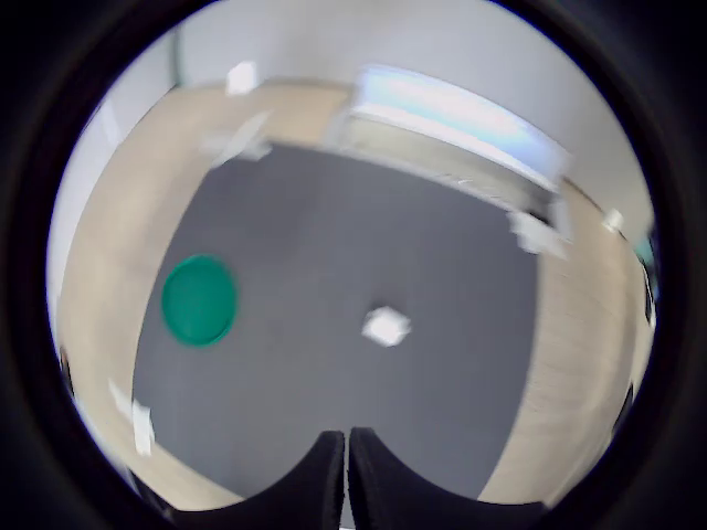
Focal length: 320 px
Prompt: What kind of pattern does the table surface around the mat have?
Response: Light wood grain

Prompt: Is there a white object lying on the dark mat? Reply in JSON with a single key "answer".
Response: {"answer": "yes"}

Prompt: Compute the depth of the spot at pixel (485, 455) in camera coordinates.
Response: It's about 218 mm away.

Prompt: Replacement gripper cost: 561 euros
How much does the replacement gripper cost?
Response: 561 euros

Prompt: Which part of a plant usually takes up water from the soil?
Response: The roots

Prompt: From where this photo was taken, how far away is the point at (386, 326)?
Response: Maybe 249 mm.

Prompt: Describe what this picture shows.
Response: A round view from a gripper camera shows a green circular object and a small white object on a dark grey mat, which lies on a light wooden table with a pale box-like object at the far edge.

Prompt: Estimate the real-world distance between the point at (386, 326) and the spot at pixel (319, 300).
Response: About 59 mm.

